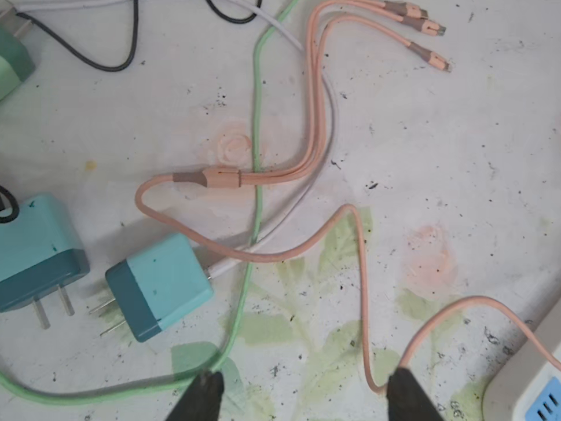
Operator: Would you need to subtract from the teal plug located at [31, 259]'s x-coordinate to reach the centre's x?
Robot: no
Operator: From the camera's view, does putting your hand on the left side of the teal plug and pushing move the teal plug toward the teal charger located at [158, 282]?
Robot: yes
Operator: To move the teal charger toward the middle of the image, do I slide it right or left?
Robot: right
